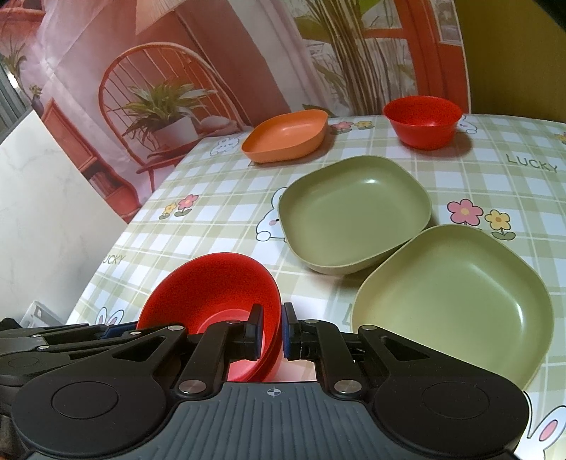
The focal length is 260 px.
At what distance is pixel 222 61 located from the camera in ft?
1.52

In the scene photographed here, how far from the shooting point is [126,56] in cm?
44.9

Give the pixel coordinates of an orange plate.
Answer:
(287, 140)

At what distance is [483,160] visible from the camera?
0.827ft

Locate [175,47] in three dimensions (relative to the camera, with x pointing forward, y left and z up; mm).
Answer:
(435, 210, 443)

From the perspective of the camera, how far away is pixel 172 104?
58.5 centimetres

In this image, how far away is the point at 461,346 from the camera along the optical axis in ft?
0.49

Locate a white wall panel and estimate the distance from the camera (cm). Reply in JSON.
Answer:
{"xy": [46, 198], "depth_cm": 84.0}

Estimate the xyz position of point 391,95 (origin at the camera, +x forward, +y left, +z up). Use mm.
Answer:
(425, -240, 304)

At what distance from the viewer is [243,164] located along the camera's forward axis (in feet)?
1.52

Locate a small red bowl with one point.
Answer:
(423, 120)

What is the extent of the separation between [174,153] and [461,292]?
0.80 m

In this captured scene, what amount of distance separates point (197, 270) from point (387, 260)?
0.492 ft

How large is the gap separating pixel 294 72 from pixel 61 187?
3.474 ft

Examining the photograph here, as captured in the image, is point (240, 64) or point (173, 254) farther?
point (240, 64)

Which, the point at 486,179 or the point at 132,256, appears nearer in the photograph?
the point at 486,179

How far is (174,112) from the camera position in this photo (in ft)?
1.99

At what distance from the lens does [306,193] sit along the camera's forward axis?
30.9 centimetres

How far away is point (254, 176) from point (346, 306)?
0.910 ft

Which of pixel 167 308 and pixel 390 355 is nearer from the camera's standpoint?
pixel 390 355
